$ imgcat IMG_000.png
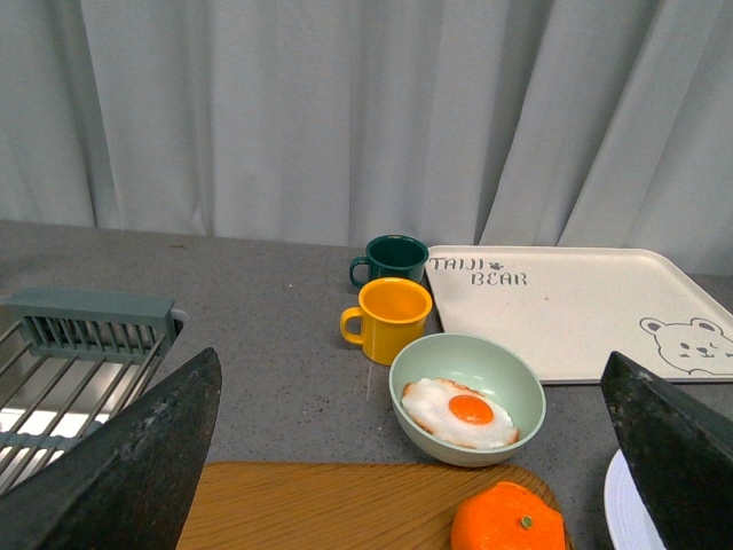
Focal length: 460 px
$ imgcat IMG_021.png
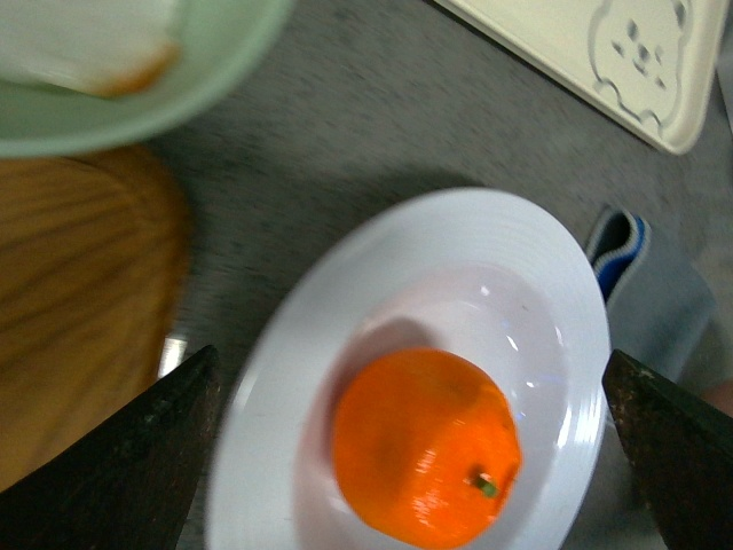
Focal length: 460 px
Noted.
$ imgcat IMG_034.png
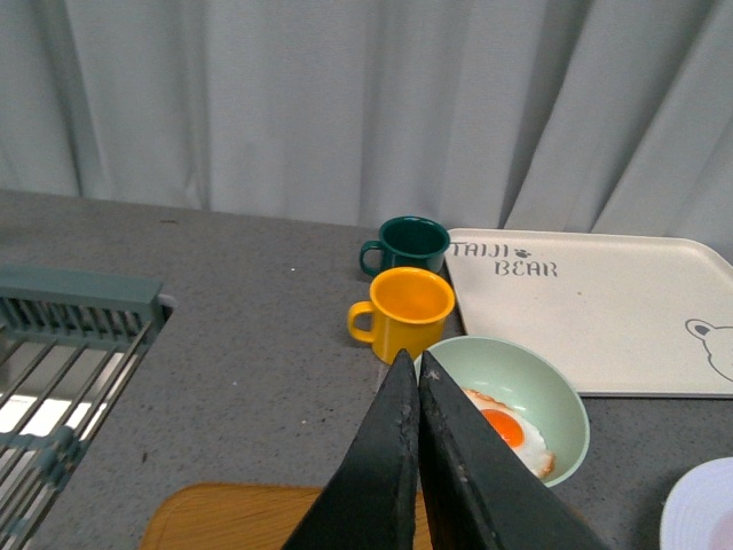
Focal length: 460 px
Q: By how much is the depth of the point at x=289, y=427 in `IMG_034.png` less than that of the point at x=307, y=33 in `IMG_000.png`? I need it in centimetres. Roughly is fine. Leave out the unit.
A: 17
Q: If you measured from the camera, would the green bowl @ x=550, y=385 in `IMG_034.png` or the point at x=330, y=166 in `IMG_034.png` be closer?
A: green bowl @ x=550, y=385 in `IMG_034.png`
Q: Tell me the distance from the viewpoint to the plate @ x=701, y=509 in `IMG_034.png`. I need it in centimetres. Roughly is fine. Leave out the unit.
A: 31
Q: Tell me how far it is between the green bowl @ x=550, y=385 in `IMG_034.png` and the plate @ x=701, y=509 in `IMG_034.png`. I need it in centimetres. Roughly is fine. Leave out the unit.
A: 12
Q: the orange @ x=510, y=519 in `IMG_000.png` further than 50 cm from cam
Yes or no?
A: No
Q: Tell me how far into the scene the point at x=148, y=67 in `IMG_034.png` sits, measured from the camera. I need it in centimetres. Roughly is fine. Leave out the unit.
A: 52
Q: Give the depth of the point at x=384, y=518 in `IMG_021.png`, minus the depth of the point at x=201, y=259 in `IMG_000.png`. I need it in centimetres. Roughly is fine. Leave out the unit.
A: -51
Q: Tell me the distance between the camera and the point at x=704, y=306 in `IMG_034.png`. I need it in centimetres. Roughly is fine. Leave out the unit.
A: 54
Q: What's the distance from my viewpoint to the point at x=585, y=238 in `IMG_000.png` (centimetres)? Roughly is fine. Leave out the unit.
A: 68
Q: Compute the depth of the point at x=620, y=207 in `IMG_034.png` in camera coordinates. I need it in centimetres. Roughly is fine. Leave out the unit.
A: 59
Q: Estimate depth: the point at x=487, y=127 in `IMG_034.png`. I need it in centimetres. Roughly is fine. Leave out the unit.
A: 52
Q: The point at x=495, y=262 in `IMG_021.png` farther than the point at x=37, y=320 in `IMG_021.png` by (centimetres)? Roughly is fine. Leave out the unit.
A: 7
